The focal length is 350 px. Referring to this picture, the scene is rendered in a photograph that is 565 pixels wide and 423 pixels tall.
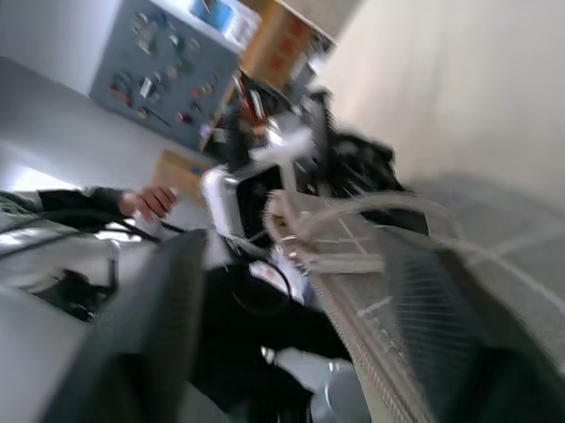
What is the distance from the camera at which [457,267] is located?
0.073 metres

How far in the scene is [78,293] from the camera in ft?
1.003

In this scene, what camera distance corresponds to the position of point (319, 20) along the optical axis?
87.6 centimetres

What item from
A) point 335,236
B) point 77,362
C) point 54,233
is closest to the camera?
point 77,362

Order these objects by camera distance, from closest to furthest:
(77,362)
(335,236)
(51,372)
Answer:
(77,362), (335,236), (51,372)

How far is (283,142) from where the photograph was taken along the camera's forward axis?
249mm

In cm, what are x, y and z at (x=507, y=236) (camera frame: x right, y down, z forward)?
(13.9, 1.5, 20.9)

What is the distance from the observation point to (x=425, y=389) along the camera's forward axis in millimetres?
73

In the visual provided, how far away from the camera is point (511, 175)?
8.78 inches

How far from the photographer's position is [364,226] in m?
0.169

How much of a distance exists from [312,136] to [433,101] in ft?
0.578

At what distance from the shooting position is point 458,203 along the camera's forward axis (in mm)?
252

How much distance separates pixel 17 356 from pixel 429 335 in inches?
9.77

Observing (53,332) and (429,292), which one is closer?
(429,292)

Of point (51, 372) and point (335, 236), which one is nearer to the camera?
point (335, 236)

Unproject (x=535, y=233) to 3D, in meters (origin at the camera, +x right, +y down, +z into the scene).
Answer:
(0.145, 0.012, 0.195)

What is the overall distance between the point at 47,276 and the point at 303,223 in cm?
25.5

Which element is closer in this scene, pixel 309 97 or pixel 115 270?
pixel 309 97

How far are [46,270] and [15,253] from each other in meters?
0.030

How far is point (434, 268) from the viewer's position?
74mm

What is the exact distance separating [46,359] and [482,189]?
0.310m

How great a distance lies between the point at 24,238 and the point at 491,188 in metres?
0.387

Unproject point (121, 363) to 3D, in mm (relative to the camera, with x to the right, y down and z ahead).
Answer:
(-28, 27, 61)
